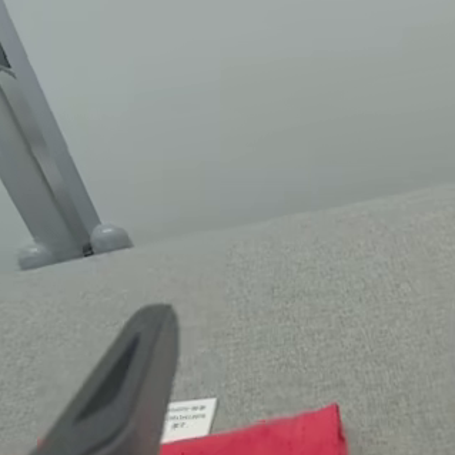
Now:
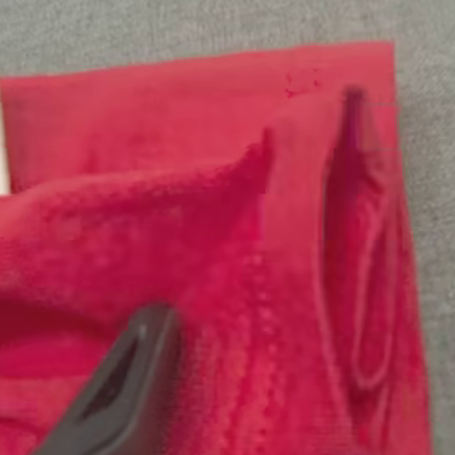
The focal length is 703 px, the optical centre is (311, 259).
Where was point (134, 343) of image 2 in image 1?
on the gripper
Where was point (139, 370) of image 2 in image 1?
on the gripper
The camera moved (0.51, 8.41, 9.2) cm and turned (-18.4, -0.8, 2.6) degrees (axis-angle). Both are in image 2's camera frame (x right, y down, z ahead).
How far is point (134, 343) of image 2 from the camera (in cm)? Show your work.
Match in image 1: it moves with the camera, so can't triangulate
Depth ≈ 9.3 cm
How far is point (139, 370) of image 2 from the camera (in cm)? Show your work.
Match in image 1: it moves with the camera, so can't triangulate
Depth ≈ 8.9 cm
